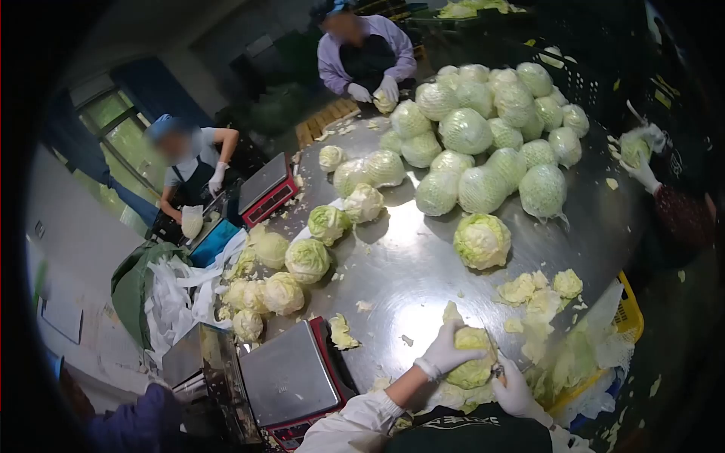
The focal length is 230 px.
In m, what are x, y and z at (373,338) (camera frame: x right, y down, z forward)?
(-0.033, 0.275, 0.558)

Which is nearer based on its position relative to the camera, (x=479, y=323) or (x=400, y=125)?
(x=479, y=323)

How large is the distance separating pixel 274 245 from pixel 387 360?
20.96 inches

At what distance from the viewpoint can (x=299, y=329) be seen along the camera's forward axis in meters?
0.52

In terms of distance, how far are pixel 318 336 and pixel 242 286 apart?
422mm

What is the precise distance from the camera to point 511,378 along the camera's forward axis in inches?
12.70

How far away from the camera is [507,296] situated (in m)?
0.48

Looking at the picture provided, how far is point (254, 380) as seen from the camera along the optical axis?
500mm

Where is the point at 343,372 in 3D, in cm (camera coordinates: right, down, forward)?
(-11.7, 38.5, 54.6)

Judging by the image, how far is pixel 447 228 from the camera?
647 millimetres

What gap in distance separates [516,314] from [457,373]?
0.22 metres

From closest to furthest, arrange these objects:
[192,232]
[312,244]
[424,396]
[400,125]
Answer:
[424,396] → [312,244] → [400,125] → [192,232]

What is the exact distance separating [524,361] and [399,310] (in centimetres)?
34.6

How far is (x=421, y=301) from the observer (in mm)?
561

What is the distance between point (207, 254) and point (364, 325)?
3.438ft

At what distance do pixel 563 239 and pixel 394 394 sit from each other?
0.58m

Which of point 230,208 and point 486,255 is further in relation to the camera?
point 230,208

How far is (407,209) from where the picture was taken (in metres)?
0.75

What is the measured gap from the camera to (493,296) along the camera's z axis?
503 millimetres

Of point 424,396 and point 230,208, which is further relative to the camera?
point 230,208

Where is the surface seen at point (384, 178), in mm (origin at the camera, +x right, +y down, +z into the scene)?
(-5, -170, 730)

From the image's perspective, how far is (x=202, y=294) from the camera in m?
0.87

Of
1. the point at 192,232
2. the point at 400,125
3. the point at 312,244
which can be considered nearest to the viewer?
the point at 312,244
